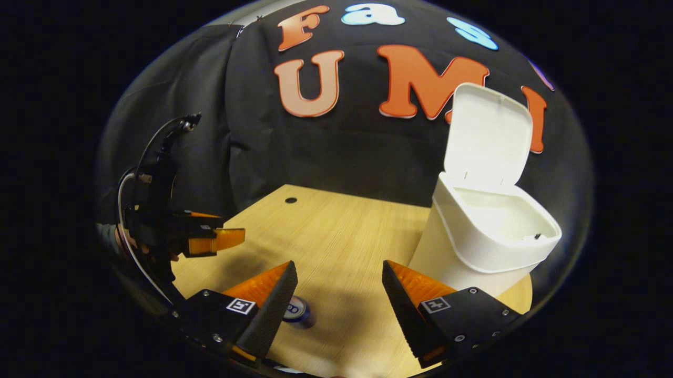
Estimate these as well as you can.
(1) Compared with point (423, 267), is point (366, 80) farther from the camera?
Solution: Yes.
(2) What's the distance from my viewpoint to the blue pop can? Give it in centimeters. Round it. Leave out the unit.
Solution: 17
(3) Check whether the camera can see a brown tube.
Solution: No.
